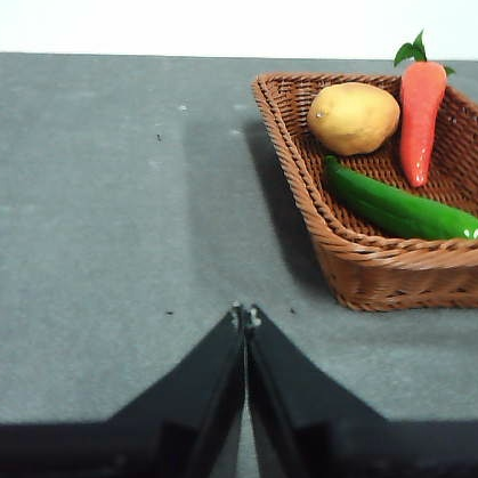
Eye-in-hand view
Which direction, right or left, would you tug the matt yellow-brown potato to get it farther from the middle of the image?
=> Right.
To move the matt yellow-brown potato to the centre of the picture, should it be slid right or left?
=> Left.
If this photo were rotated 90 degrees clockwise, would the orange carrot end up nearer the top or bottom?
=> Bottom.
